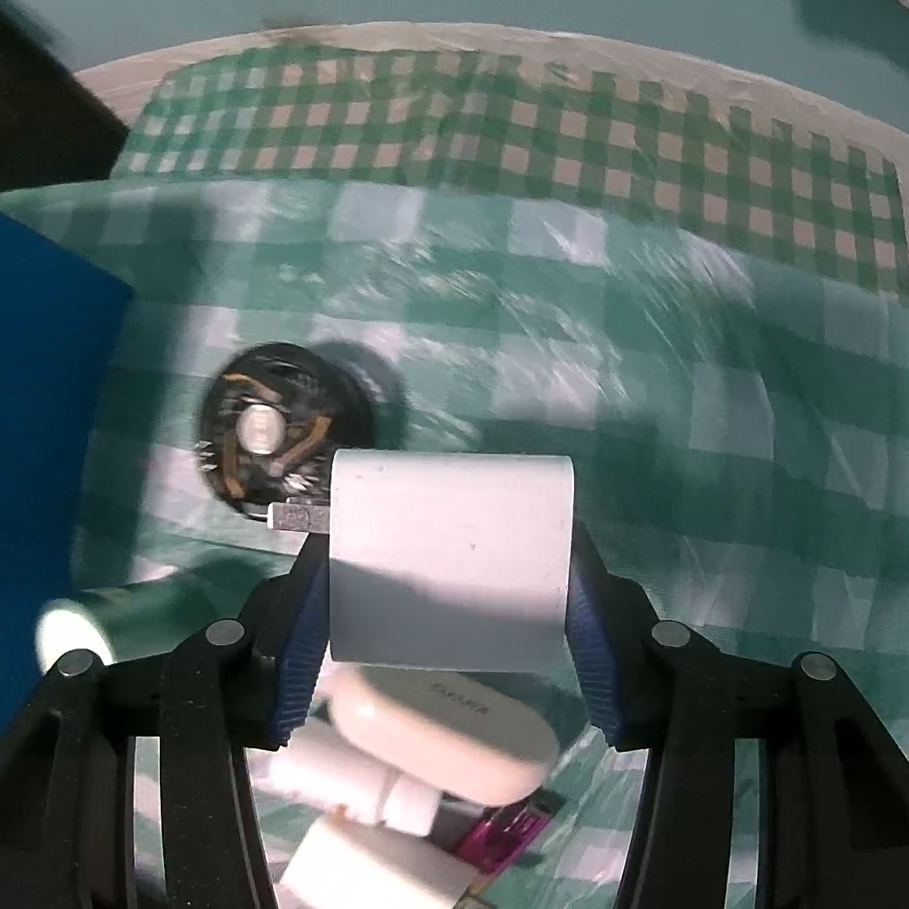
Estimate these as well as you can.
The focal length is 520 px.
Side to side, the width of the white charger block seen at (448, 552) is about 47 millimeters.
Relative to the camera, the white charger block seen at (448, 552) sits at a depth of 98 millimeters.
